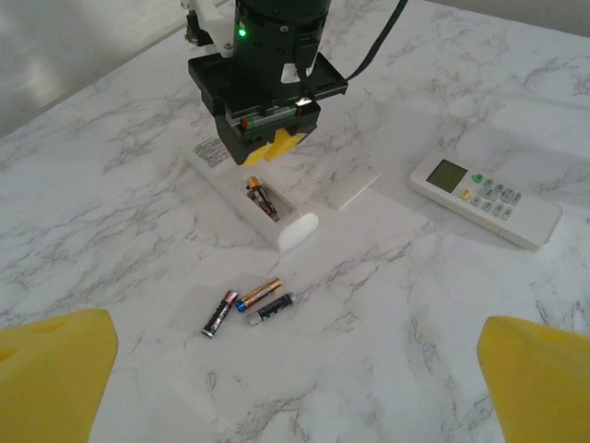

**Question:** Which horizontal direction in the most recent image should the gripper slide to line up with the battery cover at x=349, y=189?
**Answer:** right

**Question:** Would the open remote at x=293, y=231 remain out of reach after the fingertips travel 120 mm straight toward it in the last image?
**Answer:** yes

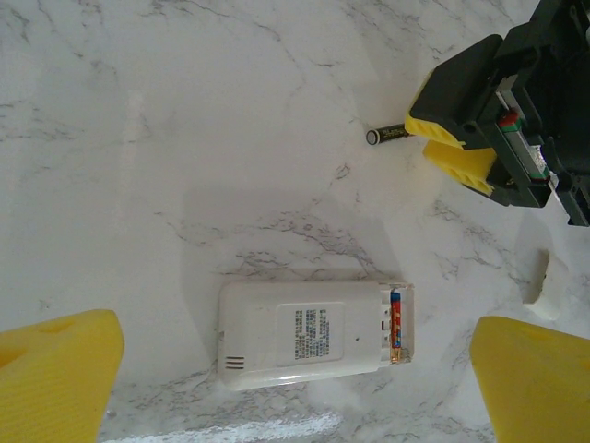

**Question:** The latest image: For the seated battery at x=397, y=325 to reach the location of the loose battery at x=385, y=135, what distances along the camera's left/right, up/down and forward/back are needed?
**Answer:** left: 3 mm; up: 123 mm; forward: 20 mm

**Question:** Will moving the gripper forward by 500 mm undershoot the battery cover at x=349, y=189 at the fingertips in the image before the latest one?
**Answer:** no

